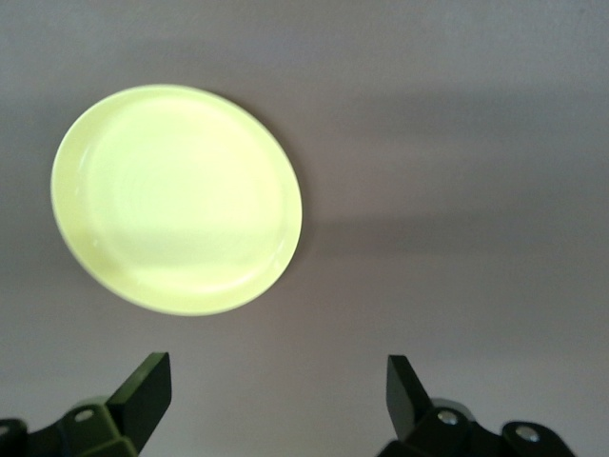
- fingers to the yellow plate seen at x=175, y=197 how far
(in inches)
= 6.9
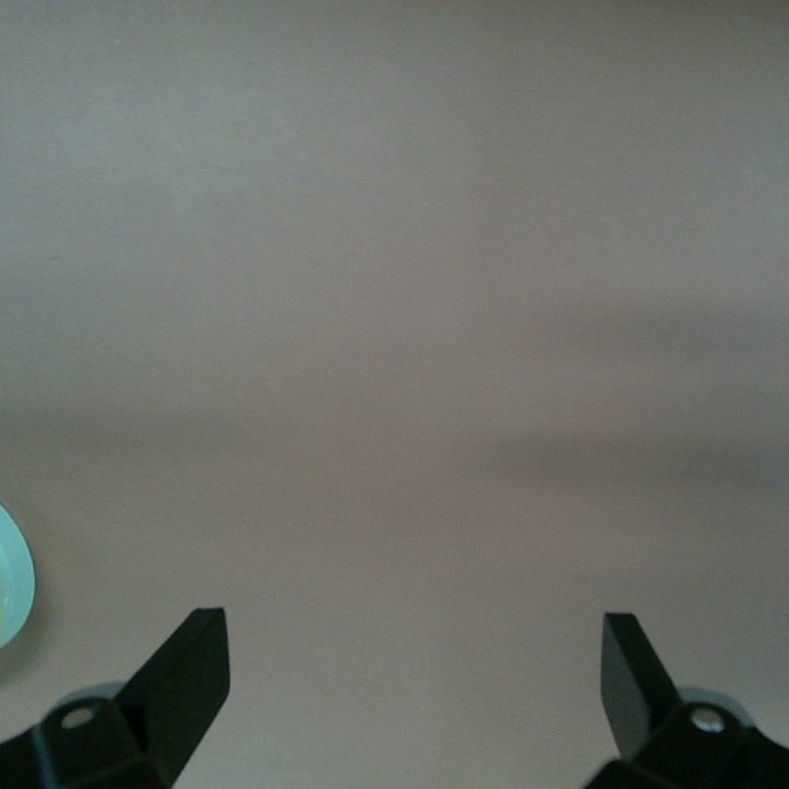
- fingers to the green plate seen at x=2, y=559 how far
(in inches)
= 17.5
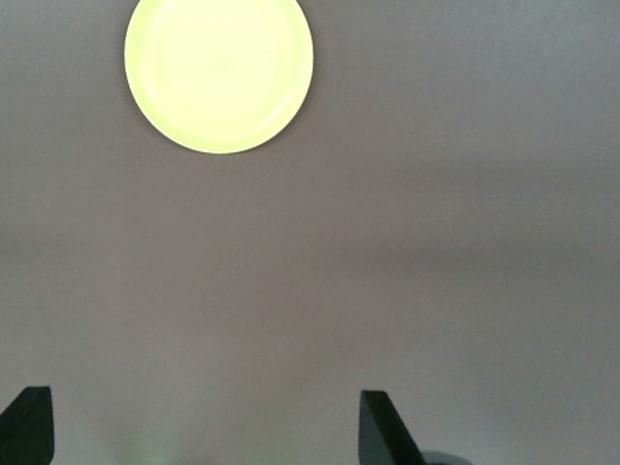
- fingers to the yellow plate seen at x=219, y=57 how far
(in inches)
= 16.5
